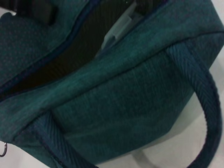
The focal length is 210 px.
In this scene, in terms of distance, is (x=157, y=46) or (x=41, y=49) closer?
(x=157, y=46)

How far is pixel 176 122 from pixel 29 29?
0.210 m

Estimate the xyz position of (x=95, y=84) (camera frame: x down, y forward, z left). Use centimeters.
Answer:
(0.0, 15.4, 1.4)

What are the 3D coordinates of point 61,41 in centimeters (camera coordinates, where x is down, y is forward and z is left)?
(-4.2, 20.9, 5.2)

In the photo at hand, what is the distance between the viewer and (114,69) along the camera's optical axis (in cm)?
15.2

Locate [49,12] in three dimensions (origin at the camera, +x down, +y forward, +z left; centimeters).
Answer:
(-7.4, 21.7, 6.6)

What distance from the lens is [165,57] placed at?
0.154 m

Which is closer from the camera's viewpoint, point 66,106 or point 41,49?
point 66,106

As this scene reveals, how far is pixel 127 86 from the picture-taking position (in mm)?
158

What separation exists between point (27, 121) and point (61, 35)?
95mm

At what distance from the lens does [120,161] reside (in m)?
0.278

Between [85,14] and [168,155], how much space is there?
0.190 m

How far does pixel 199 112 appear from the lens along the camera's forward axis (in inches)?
11.09

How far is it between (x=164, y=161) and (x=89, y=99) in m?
0.154

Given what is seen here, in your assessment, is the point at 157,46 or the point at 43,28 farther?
the point at 43,28

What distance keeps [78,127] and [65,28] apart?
10.1 centimetres

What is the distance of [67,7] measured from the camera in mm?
208

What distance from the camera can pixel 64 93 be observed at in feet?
0.506

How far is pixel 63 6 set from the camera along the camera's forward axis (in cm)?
21.2

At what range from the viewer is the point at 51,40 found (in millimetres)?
214

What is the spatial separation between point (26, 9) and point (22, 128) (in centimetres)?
13.8
